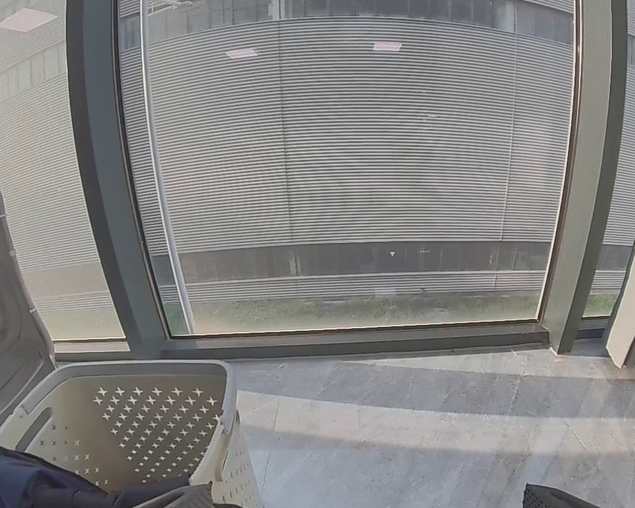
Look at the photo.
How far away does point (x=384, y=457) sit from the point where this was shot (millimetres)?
Approx. 672 mm
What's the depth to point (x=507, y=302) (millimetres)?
Approx. 1113 mm
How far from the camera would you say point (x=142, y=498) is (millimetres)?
Approx. 273 mm
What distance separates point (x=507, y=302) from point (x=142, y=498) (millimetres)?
Approx. 1228 mm
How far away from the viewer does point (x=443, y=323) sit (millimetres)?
Approx. 1148 mm
